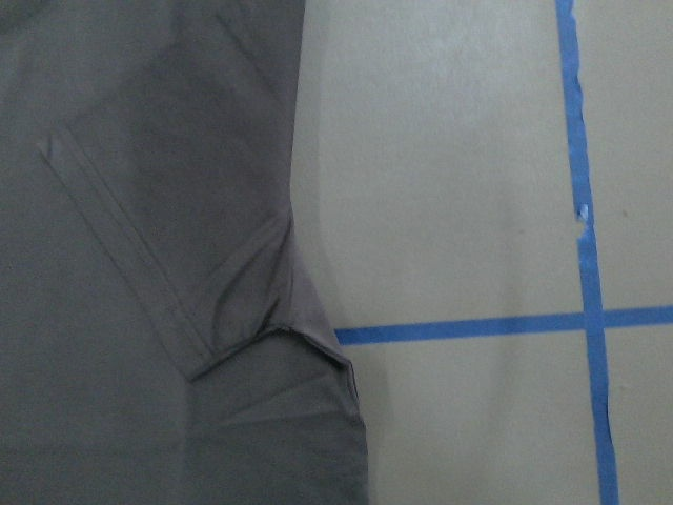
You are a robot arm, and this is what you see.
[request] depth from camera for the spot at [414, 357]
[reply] 10.8 in.
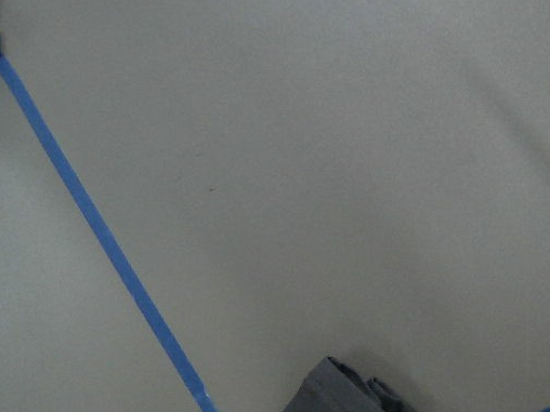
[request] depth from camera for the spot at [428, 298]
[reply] 9.8 in.
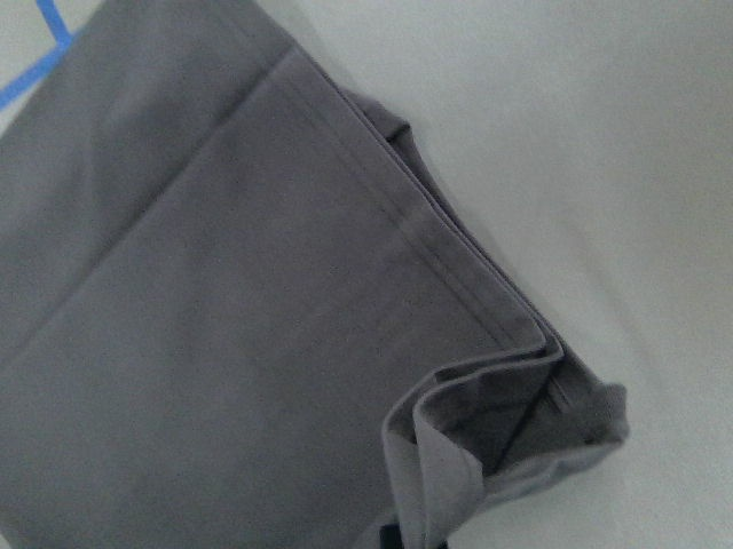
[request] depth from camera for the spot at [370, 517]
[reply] 10.0 in.
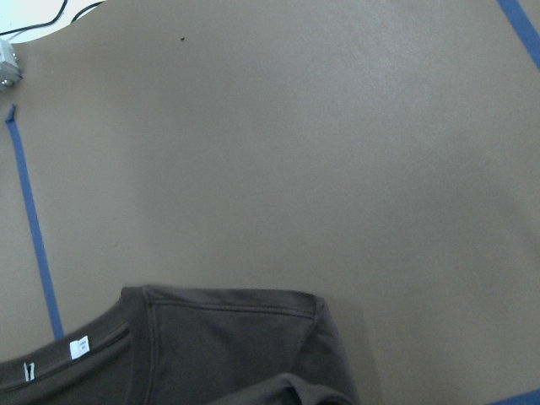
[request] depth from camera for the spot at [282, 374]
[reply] 10.1 in.
